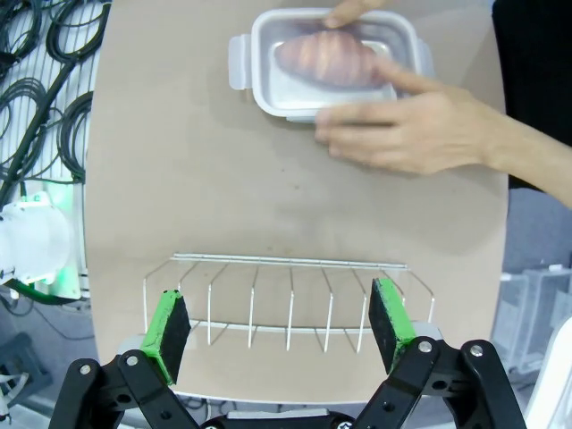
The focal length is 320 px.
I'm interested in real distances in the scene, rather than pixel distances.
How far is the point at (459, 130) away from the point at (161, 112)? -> Approximately 14.4 inches
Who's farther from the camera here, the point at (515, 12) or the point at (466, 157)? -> The point at (515, 12)
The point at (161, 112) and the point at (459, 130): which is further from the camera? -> The point at (161, 112)
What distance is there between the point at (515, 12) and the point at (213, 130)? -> Approximately 19.4 inches
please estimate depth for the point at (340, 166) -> Approximately 15.8 inches
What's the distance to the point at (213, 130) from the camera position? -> Approximately 15.9 inches
